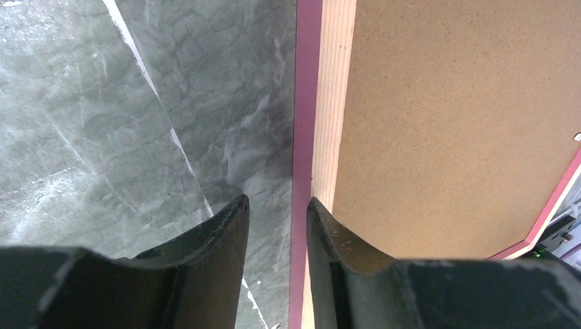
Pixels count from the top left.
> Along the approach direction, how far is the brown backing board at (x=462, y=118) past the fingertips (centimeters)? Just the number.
6.3
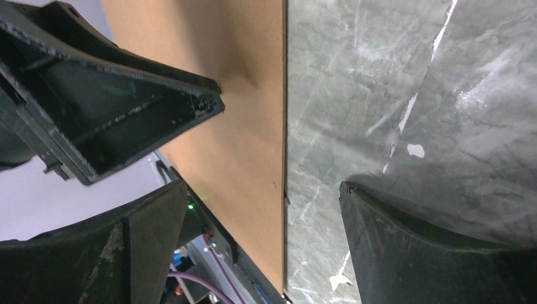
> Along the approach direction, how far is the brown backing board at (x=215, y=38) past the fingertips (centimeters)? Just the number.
10.2
